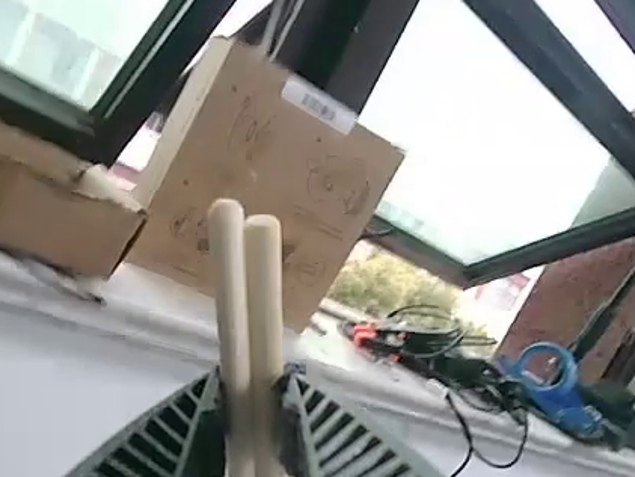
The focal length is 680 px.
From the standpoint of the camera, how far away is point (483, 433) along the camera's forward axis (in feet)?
2.446

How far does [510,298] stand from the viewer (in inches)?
55.46

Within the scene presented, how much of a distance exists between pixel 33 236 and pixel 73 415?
0.522 feet

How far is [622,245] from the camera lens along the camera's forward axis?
139.3 cm

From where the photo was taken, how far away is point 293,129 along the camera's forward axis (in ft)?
1.779

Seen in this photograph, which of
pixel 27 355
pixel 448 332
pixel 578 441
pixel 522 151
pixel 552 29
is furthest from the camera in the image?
pixel 522 151

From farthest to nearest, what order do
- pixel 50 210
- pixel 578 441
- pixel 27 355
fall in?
pixel 578 441
pixel 27 355
pixel 50 210

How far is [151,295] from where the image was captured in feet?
1.637

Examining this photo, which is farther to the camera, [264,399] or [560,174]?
[560,174]

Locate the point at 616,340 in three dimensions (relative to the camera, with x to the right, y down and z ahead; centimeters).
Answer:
(59.4, 20.5, 139.8)

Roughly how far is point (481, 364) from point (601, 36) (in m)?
0.656

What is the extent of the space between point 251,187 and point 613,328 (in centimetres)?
107.8

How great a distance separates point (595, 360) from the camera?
4.560ft

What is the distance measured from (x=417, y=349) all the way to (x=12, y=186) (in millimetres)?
498

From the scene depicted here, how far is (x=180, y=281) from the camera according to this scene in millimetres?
543

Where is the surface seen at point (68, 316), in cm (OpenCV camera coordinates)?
(-16.2, 5.0, 43.1)

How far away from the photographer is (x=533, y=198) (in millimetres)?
1282

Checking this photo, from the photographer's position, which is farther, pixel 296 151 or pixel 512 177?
pixel 512 177

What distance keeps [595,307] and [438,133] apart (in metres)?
0.531

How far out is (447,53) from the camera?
1.063m

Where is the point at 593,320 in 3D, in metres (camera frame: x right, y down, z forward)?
(0.525, 0.158, 1.337)

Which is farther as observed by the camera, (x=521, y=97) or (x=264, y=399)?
(x=521, y=97)

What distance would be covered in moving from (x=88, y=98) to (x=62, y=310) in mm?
395
